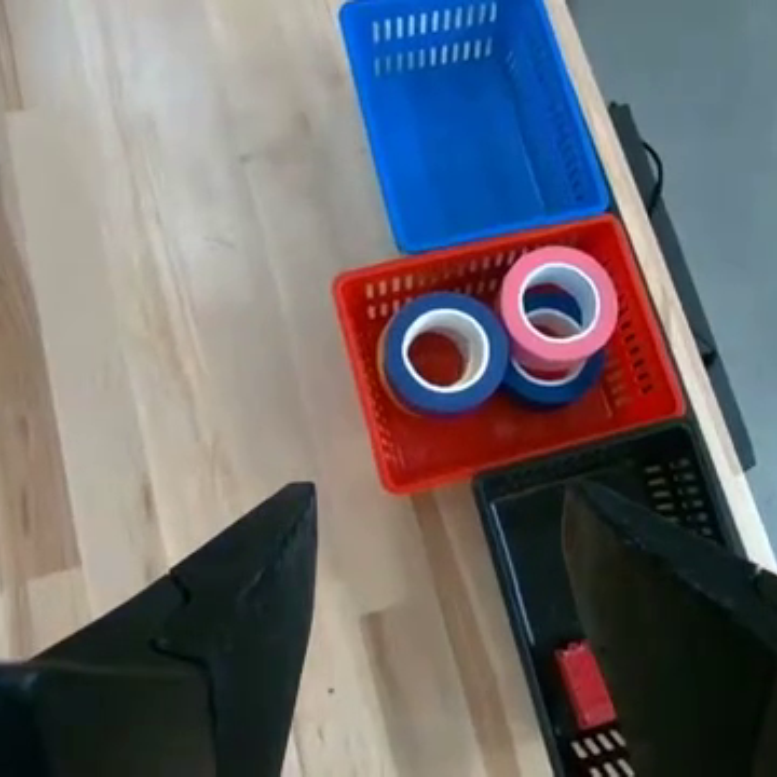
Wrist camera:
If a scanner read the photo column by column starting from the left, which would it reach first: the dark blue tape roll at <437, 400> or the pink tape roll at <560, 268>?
the dark blue tape roll
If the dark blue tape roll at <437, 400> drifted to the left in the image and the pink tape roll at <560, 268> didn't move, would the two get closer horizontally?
no
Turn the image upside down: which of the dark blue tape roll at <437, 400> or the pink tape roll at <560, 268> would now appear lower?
the pink tape roll
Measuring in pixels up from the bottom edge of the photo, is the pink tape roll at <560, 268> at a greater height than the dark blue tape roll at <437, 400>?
yes
